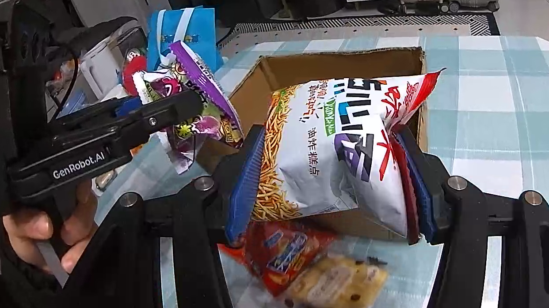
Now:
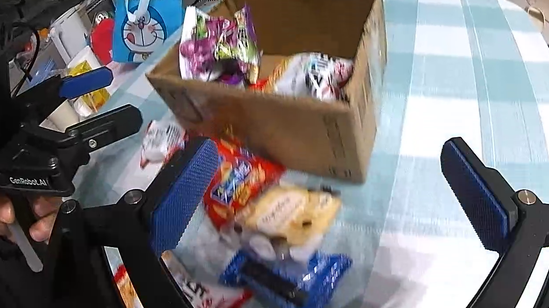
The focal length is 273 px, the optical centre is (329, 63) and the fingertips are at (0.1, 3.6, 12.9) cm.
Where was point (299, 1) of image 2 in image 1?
[343, 63]
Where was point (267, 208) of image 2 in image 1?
[316, 282]
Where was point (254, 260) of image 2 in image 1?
out of view
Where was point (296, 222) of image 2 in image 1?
[344, 296]
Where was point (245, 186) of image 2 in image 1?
[300, 255]
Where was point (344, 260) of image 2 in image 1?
out of view
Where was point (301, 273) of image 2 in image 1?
out of view
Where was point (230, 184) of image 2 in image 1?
[286, 256]
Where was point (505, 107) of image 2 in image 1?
[547, 165]
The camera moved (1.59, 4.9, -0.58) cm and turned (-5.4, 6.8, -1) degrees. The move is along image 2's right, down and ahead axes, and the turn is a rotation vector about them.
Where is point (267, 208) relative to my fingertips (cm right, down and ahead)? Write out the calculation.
Same point in image 1: (316, 282)
Lens distortion: too large to triangulate
Depth ≈ 19.6 cm
Right of the camera ≈ -5.1 cm
Down from the camera ≈ 11.8 cm
Offset = (right, down, depth) - fingertips = (-5.1, 11.8, 19.6) - (0.1, 3.6, 12.9) = (-5.2, 8.2, 6.7) cm
If I closed now, would that point be between the fingertips? no
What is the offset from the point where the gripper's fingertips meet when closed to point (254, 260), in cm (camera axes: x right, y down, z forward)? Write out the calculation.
Same point in image 1: out of view, so can't triangulate
Depth ≈ 16.1 cm
Right of the camera ≈ -5.7 cm
Down from the camera ≈ 14.9 cm
Offset = (right, down, depth) - fingertips = (-5.7, 14.9, 16.1) - (0.1, 3.6, 12.9) = (-5.8, 11.3, 3.2) cm
If I closed now, would that point be between the fingertips? no
